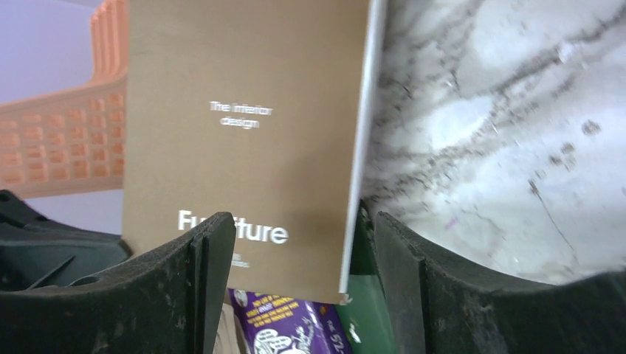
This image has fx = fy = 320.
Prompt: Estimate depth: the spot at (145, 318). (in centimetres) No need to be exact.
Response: Maybe 7 centimetres.

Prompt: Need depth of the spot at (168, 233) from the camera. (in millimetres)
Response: That's 212 millimetres.

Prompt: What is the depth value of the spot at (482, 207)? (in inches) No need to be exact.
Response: It's about 7 inches away.

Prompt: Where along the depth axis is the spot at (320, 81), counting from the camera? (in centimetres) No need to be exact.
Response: I'd say 19 centimetres.

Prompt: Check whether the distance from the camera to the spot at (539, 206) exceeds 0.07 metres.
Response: yep

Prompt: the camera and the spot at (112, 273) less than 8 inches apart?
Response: yep

